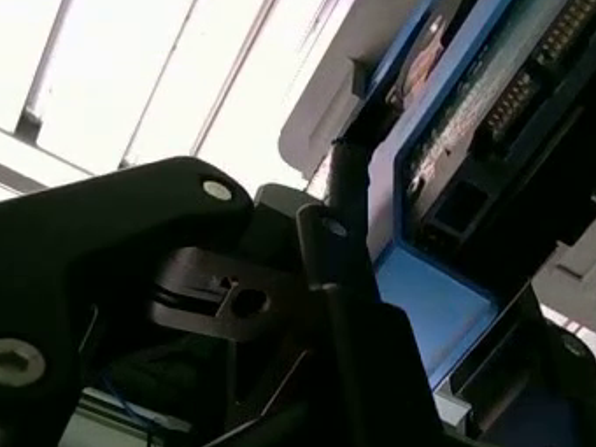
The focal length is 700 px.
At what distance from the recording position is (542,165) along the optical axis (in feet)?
0.345

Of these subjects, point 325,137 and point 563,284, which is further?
point 563,284

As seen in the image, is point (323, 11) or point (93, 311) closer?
point (93, 311)

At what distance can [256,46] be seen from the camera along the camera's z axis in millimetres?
256

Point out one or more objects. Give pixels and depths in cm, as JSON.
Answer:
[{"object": "disk", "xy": [505, 85], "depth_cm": 10.6}]

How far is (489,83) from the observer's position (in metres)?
0.115

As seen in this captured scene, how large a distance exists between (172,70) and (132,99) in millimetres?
20

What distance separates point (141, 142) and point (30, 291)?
0.676 feet

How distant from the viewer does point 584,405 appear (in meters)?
0.096

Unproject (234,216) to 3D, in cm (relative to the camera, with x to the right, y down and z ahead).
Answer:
(-0.9, -0.1, 10.7)

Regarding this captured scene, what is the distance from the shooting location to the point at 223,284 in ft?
0.347

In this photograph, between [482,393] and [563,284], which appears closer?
[482,393]

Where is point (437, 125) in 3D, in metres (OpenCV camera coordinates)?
(0.027, -0.019, 0.134)

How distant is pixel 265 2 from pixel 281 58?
2.0 cm

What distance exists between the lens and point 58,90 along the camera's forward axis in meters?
0.271

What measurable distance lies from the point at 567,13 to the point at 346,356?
59mm

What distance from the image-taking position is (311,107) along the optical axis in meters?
0.256

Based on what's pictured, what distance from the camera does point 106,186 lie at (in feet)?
0.331
